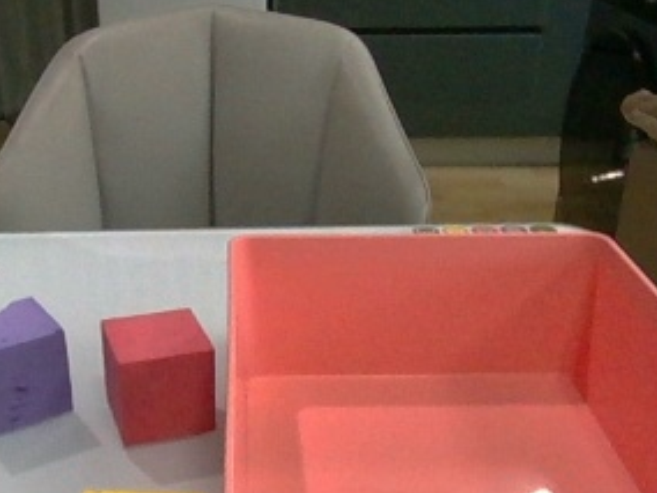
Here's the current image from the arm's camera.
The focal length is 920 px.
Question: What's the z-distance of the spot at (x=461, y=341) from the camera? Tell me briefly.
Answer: About 64.1 cm.

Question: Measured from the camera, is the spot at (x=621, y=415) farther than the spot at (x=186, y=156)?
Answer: No

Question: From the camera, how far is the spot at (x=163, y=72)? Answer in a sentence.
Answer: Its depth is about 109.4 cm.

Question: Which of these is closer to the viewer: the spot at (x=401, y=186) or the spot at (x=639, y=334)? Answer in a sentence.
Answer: The nearer one is the spot at (x=639, y=334).

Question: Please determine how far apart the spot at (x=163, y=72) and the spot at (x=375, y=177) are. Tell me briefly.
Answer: Straight line: 28.0 cm.

